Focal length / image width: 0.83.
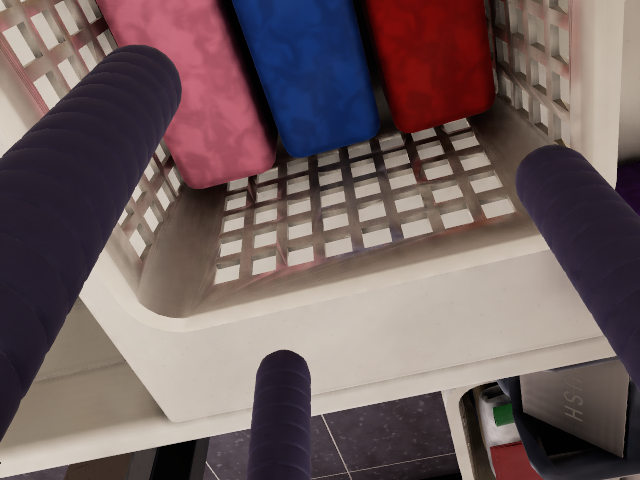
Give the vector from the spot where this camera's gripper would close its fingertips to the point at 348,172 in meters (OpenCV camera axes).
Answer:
(0.014, -0.031, 0.149)

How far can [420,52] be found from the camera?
23.5 cm

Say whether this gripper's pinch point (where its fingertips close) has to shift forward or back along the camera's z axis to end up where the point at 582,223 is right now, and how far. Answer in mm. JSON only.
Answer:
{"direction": "back", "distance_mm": 41}

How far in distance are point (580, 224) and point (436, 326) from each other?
1.090ft

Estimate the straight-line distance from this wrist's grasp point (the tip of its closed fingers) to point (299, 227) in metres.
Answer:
0.224

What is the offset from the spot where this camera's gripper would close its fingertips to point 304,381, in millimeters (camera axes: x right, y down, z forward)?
(-7, 48, 16)

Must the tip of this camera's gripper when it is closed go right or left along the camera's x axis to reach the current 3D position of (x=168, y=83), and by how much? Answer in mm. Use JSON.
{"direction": "left", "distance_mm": 31}

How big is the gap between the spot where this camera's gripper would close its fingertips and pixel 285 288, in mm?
101

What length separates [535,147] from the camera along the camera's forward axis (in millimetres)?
246

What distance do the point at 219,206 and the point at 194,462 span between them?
0.882m

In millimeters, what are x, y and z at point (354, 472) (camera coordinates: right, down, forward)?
(123, 831, 1898)

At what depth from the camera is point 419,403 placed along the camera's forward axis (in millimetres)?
1683

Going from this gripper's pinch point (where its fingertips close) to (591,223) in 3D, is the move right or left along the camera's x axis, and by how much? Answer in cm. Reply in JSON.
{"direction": "right", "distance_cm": 4.9}

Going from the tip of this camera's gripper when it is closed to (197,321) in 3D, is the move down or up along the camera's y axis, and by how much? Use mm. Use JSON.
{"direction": "down", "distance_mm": 43}

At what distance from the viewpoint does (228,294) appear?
24.4 centimetres

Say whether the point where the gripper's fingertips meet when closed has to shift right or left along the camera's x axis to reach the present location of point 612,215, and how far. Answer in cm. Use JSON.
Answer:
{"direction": "right", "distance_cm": 5.2}

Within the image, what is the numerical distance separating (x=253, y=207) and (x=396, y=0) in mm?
127

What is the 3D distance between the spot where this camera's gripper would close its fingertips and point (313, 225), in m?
0.124

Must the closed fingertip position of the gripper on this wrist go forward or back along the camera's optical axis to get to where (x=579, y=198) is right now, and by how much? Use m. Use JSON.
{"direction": "back", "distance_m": 0.036}

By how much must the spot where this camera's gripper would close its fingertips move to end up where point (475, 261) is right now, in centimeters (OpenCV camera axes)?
(6.4, 1.5, 8.5)
